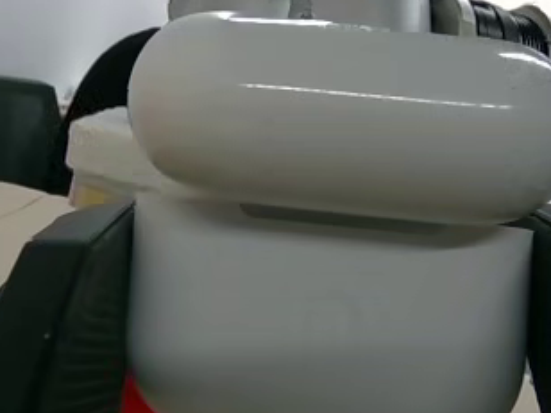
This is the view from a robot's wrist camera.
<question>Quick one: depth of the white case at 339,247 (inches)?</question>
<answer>3.3 inches or so.</answer>
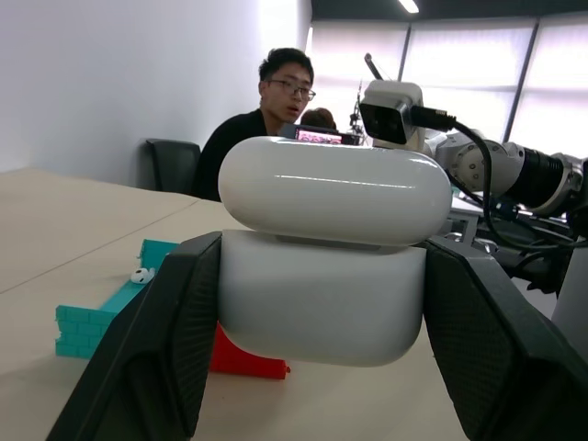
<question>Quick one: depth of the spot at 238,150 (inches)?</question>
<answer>3.4 inches or so.</answer>
